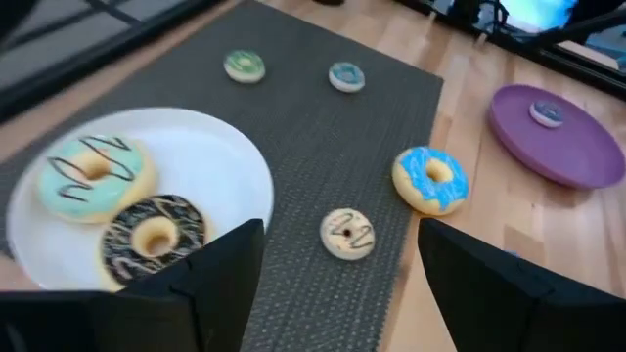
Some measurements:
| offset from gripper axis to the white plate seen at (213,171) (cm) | left: 10.7 and down: 4.0 |
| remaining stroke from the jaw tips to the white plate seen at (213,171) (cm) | 18.8 |
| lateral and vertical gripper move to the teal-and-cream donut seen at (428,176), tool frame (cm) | right: 10.9 and down: 5.6 |
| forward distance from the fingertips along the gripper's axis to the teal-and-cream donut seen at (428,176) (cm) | 22.1 |
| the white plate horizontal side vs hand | left |
